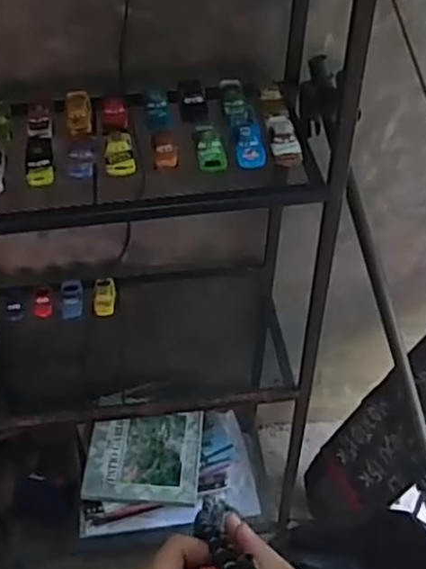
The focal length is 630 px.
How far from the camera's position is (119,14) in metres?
0.842

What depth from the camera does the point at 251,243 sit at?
1174mm

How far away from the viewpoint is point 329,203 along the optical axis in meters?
0.769

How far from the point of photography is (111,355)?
4.760 feet

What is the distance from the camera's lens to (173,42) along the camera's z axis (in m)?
0.897

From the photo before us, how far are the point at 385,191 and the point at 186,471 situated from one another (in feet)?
2.215

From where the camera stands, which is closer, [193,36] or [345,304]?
[193,36]

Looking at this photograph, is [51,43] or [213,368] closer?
[51,43]

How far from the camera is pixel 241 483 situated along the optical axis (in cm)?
137.7

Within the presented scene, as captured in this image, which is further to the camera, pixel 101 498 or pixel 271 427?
pixel 271 427

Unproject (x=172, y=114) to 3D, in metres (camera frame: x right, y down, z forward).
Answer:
(-0.058, -0.233, 0.864)

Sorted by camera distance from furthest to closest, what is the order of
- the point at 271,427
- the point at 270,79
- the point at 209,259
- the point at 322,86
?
the point at 271,427 > the point at 209,259 > the point at 270,79 > the point at 322,86

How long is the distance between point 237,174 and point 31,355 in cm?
65.7

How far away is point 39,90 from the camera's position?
960 millimetres

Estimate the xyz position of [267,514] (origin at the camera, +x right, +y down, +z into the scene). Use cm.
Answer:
(11.6, 50.2, 139.7)

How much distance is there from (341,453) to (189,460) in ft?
1.429

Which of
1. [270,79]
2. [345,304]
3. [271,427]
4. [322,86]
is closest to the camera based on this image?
[322,86]

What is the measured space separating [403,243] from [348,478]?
611mm

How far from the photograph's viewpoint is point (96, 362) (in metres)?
1.455

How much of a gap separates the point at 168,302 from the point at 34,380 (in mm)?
368

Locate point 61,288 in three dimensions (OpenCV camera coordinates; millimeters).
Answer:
(-281, 7, 1152)

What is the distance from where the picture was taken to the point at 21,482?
1.469m

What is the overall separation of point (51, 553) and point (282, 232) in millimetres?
919
